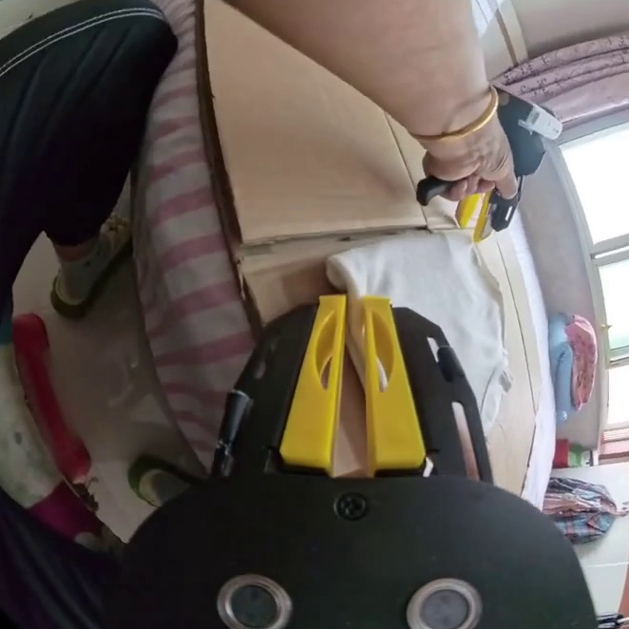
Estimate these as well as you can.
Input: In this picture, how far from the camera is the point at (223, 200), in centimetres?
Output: 19
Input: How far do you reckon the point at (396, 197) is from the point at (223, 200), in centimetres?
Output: 23
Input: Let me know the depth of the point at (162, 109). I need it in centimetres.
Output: 20
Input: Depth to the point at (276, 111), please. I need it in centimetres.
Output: 22
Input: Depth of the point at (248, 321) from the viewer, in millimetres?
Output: 204
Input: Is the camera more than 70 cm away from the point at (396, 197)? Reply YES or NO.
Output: NO
